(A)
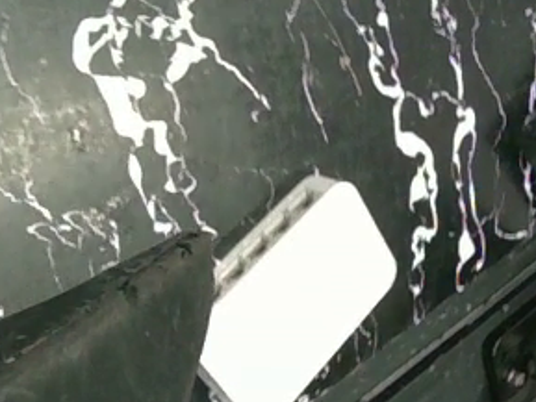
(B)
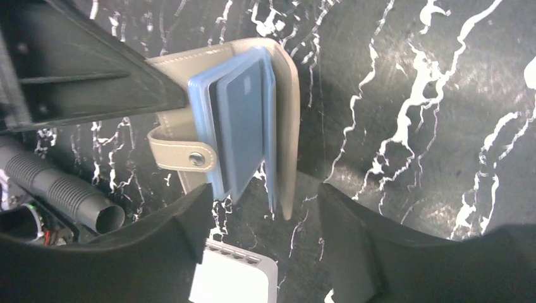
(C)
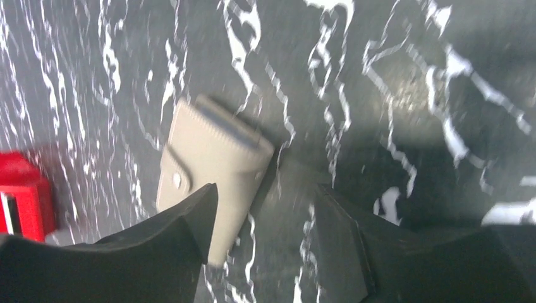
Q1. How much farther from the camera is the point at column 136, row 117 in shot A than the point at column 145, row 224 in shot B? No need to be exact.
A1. 0.24 m

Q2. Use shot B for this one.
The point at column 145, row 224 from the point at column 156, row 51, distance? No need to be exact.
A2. approx. 0.25 m

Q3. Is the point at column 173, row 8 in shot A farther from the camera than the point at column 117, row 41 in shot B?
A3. yes

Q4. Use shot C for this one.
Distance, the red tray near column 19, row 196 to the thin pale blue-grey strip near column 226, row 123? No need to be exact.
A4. approx. 0.41 m

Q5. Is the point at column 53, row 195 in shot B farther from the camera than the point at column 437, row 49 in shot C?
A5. yes

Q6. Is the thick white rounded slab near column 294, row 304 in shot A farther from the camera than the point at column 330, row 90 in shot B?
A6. yes

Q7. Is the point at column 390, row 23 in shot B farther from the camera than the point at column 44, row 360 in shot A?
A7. yes

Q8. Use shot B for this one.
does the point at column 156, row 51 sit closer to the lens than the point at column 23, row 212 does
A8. yes

